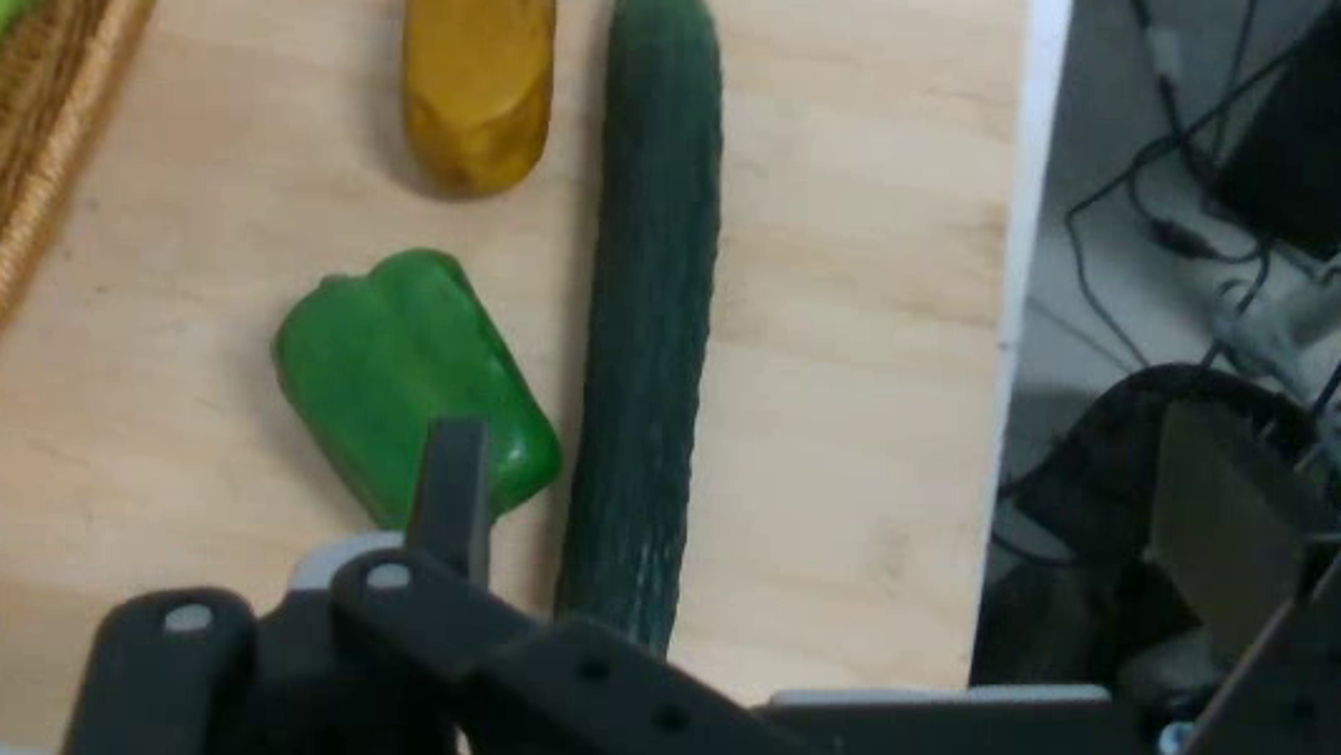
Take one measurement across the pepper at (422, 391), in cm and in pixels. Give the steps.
Physical size ≈ 5.9 cm
Edge pixels: (323, 449), (504, 345)
Size in pixels = √((504 − 323)² + (449 − 345)²) = 209 px
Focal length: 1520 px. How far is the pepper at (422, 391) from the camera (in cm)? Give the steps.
Distance = focal length × physical size / size in pixels = 1520 × 5.9 / 209 = 42.9 cm
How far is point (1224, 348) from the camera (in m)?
1.182
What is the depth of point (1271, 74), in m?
1.297
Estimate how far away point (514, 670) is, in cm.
11.6
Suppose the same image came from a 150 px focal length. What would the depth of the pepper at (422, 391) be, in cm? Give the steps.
Distance = focal length × physical size / size in pixels = 150 × 5.9 / 209 = 4.2 cm
